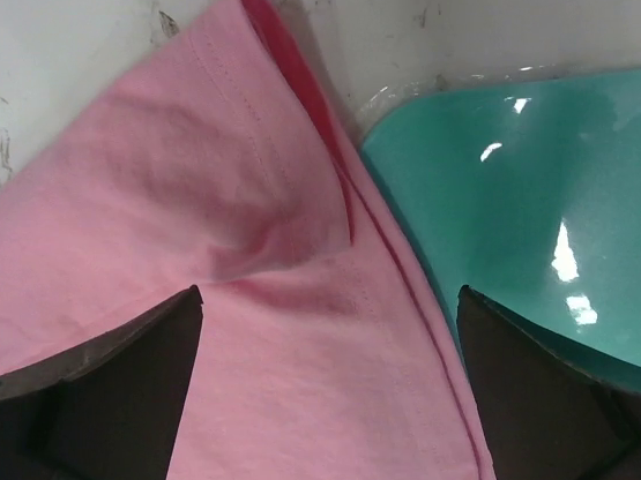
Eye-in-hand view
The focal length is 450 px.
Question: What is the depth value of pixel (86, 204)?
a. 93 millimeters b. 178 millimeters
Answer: b. 178 millimeters

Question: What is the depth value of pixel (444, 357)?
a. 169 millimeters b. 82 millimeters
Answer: a. 169 millimeters

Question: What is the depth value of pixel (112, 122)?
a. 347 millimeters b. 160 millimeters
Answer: b. 160 millimeters

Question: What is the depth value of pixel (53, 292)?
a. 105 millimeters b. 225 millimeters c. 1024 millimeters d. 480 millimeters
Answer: b. 225 millimeters

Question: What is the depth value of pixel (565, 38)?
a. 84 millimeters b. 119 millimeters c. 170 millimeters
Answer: b. 119 millimeters

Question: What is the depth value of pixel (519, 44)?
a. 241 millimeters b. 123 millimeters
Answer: b. 123 millimeters

